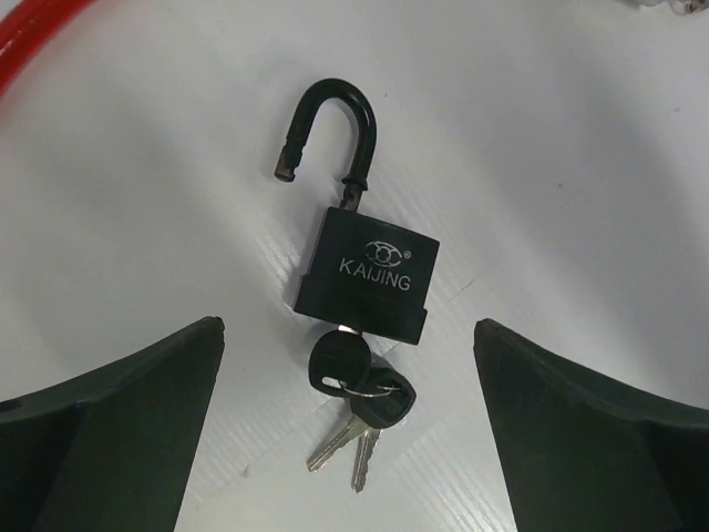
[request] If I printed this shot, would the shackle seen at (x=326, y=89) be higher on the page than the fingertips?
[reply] Yes.
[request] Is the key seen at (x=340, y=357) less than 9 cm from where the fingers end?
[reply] Yes.
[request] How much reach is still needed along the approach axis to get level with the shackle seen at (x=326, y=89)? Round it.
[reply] 9 cm.
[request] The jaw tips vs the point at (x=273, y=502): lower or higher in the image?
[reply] Higher.
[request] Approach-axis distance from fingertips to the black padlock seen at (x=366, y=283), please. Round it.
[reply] 3 cm.
